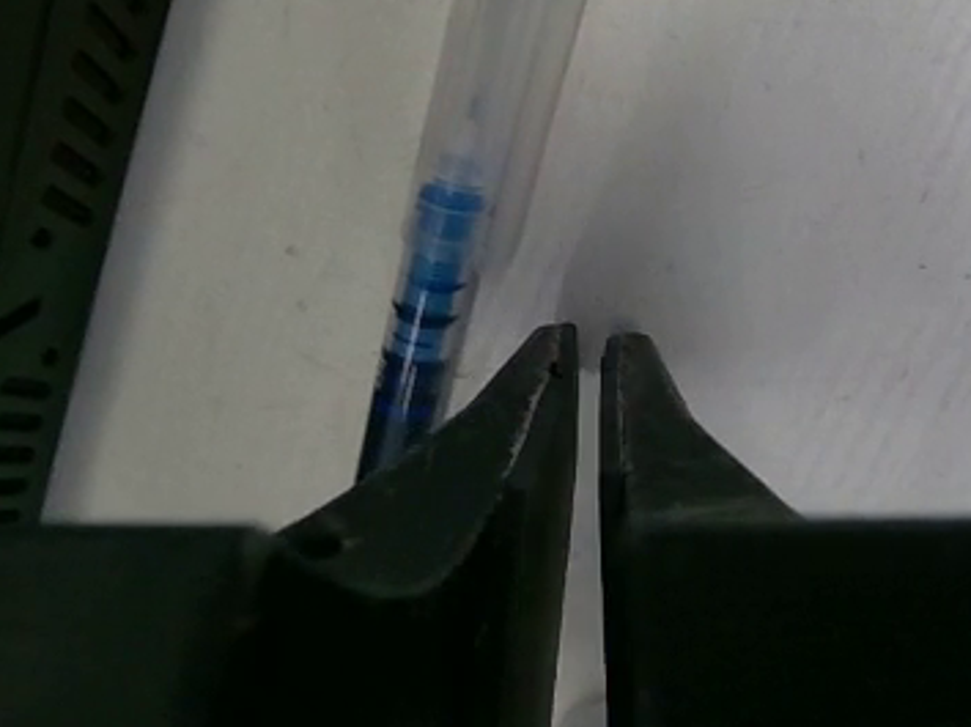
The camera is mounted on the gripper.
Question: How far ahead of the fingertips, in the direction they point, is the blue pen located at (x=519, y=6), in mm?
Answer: 29

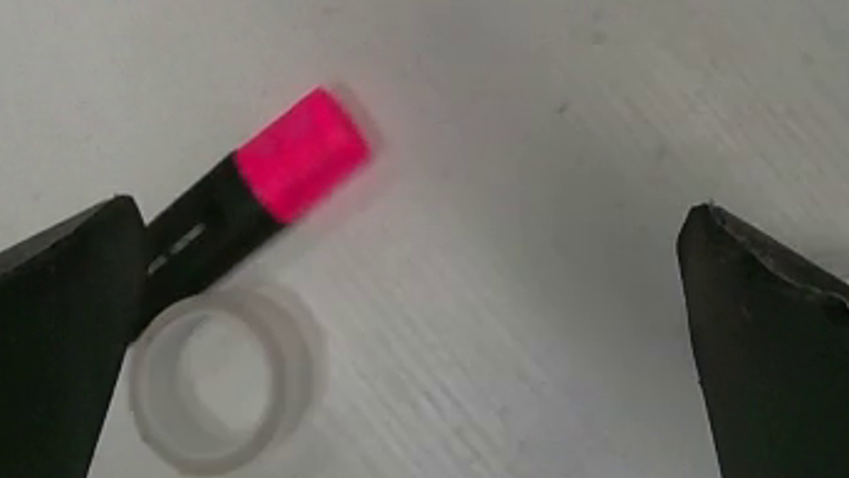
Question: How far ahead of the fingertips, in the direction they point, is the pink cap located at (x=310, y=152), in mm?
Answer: 88

